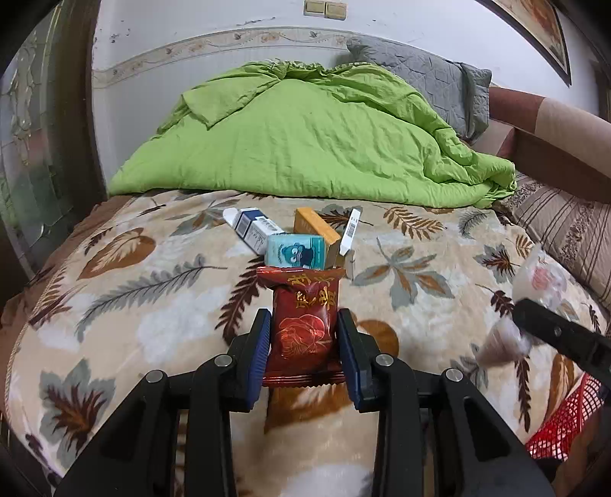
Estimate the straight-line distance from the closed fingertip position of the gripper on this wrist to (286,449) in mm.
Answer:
116

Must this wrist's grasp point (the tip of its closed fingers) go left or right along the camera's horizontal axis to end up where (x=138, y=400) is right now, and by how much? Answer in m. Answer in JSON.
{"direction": "left", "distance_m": 0.055}

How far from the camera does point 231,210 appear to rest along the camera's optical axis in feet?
1.26

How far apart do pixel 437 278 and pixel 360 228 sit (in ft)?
0.56

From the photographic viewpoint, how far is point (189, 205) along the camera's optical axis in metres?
0.45

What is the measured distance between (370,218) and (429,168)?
1.158ft

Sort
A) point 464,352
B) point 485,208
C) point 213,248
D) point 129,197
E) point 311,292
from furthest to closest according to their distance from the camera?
point 485,208
point 129,197
point 213,248
point 464,352
point 311,292

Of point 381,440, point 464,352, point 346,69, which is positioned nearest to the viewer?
point 381,440

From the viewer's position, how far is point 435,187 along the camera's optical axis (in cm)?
56.0

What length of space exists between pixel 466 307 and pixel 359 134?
0.53m

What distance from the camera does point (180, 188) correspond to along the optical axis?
0.52 m

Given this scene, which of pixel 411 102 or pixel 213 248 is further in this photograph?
pixel 411 102

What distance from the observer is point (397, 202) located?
0.55 meters

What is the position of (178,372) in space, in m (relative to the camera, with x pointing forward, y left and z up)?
(0.178, 0.119, -0.110)

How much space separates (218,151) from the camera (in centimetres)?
50.7

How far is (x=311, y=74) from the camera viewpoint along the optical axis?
2.178ft

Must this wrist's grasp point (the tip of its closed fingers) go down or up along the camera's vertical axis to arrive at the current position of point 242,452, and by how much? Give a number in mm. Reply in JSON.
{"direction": "down", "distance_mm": 117}

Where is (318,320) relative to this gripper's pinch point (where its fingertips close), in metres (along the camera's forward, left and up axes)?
(-0.024, -0.007, 0.004)

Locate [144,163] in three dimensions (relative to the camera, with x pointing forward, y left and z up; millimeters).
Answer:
(492, 434, 247)

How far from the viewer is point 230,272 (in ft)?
0.99

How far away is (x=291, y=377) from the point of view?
10.2 centimetres

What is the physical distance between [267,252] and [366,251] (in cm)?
16.4

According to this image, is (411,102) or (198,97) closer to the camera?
(198,97)

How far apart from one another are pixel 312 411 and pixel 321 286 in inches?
4.87

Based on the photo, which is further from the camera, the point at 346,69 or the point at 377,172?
the point at 346,69

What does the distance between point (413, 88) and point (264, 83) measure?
501mm

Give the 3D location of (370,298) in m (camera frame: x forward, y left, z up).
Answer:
(0.286, -0.083, -0.055)
